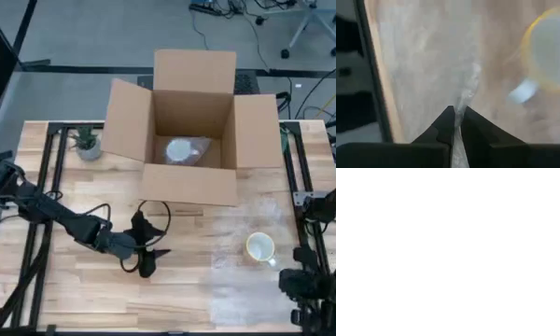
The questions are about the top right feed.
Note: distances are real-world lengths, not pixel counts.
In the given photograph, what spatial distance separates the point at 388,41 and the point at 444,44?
103 millimetres

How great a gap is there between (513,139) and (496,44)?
23.8 cm

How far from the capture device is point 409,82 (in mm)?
272

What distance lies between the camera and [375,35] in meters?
0.275

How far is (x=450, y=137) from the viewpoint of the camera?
0.204 feet

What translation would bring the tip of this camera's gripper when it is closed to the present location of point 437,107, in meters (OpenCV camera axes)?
(-0.025, 0.022, 0.162)

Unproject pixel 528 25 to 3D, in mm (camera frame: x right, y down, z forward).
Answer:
(143, -103, 273)

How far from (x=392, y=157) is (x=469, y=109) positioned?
67 mm

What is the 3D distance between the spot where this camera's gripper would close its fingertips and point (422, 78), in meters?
0.173

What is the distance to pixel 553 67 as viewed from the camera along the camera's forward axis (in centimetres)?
27.3

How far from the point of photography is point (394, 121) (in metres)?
0.270

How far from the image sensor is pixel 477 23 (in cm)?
27.4

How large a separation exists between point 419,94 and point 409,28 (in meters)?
0.122

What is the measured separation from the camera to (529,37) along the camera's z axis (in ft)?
0.897

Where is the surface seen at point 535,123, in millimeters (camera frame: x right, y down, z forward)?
(152, 70, 270)

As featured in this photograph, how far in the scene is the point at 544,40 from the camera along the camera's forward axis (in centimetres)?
27.4

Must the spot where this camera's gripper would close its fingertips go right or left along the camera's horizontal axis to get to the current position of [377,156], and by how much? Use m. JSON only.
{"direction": "left", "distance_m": 0.023}

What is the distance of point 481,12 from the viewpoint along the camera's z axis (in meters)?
0.274

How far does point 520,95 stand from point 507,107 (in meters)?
0.033

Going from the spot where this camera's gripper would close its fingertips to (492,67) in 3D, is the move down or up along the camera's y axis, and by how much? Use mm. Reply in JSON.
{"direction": "up", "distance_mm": 48}

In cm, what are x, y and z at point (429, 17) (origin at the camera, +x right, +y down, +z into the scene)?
(-3.3, -12.1, 27.5)

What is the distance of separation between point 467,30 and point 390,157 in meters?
0.269
